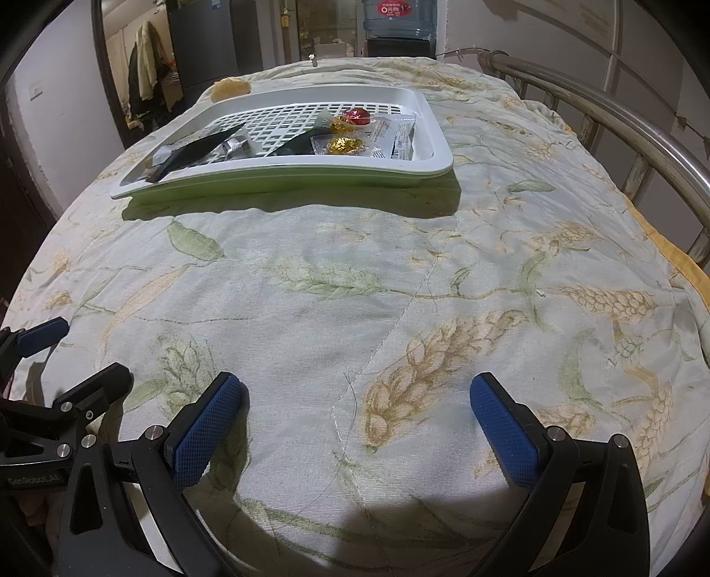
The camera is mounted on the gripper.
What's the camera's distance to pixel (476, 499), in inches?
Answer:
2.8 in.
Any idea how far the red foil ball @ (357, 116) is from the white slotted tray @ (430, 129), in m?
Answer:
0.071 m.
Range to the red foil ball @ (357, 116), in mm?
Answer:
215 mm.
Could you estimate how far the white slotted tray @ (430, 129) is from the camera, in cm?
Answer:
19.2 cm.
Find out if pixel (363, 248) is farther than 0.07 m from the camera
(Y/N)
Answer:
Y.
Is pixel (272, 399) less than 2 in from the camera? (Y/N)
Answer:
N.
